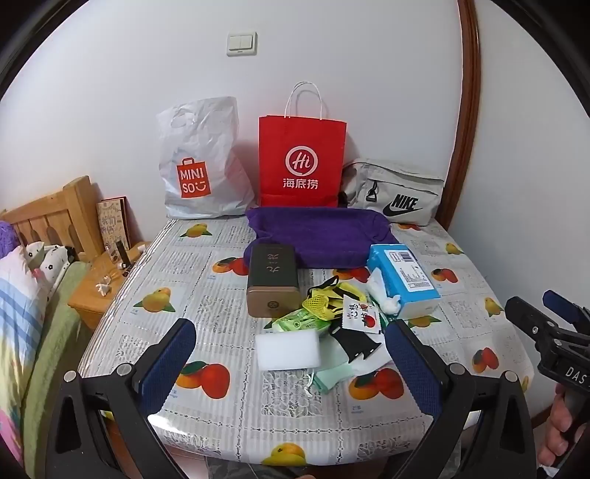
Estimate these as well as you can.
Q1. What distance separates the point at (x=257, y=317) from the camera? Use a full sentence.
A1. Seen from the camera, the point at (x=257, y=317) lies at a depth of 14.2 in.

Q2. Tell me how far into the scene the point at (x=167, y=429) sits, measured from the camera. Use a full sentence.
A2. From the viewpoint of this photo, the point at (x=167, y=429) is 7.6 in away.

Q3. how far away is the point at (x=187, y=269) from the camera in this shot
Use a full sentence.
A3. The camera sees the point at (x=187, y=269) at a depth of 17.3 in.

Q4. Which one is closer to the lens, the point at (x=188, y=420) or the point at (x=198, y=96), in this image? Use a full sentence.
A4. Comparing the point at (x=188, y=420) and the point at (x=198, y=96), the smaller distance from the camera belongs to the point at (x=188, y=420).

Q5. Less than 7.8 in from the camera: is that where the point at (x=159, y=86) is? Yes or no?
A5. no

